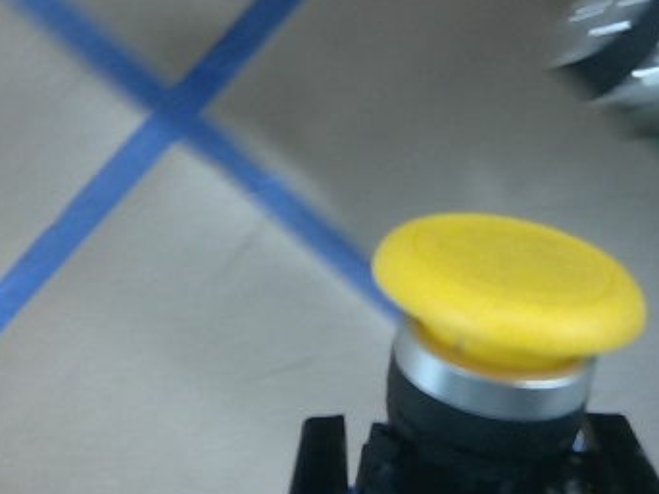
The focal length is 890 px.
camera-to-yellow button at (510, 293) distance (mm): 123
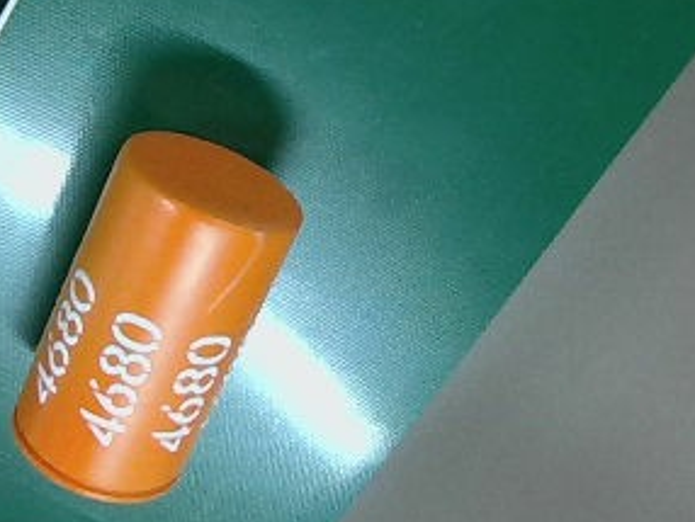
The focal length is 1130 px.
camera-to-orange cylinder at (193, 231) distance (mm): 238
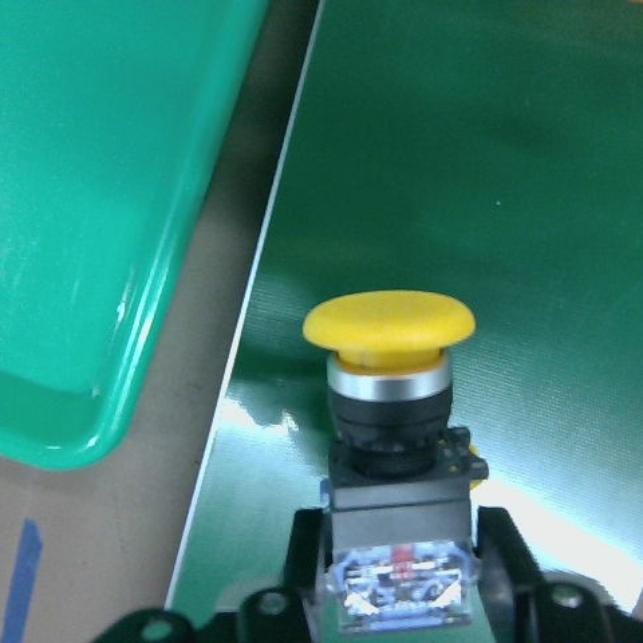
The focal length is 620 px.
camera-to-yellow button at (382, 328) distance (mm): 137
